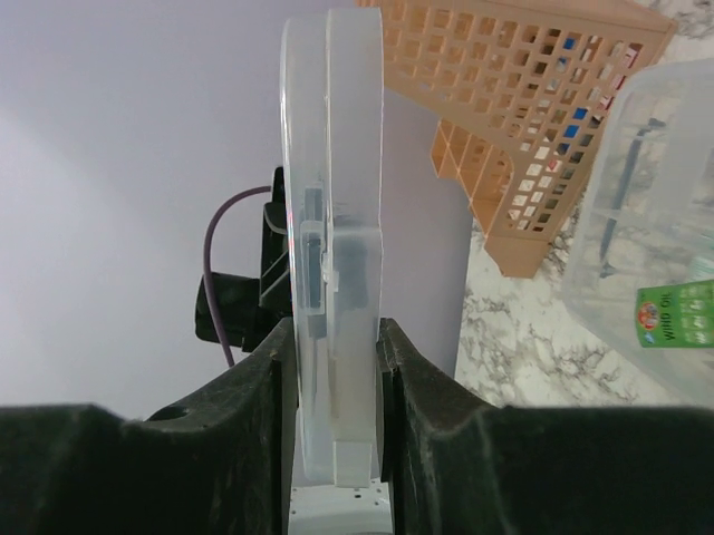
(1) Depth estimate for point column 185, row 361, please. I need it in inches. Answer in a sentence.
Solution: Point column 185, row 361 lies at roughly 32.0 inches from the camera.
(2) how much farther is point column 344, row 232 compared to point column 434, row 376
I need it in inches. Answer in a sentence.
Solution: The front-to-back separation from point column 434, row 376 back to point column 344, row 232 is 0.9 inches.
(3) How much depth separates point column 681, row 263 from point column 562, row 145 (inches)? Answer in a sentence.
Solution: The camera's distance to point column 562, row 145 is greater than its distance to point column 681, row 263 by 10.3 inches.
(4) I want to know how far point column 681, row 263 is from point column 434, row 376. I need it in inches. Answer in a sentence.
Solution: In the real scene, point column 681, row 263 and point column 434, row 376 are separated by 7.5 inches, point to point.
